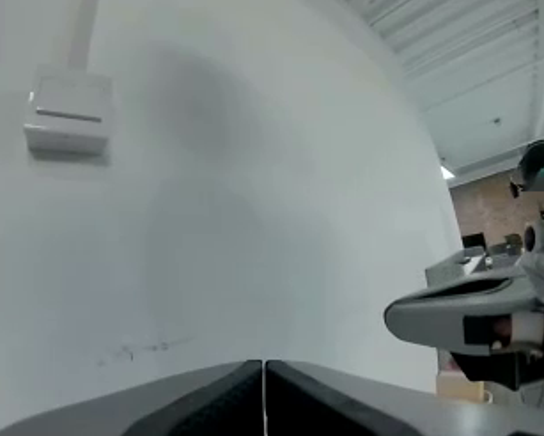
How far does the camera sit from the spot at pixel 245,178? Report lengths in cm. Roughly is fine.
40 cm.

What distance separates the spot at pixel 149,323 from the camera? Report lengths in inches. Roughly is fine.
10 in.

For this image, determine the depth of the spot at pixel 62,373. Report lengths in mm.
182 mm.

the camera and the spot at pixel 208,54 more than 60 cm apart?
No.

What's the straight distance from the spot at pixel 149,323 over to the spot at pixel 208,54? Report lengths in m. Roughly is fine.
0.43 m.

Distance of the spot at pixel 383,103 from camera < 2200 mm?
Yes.

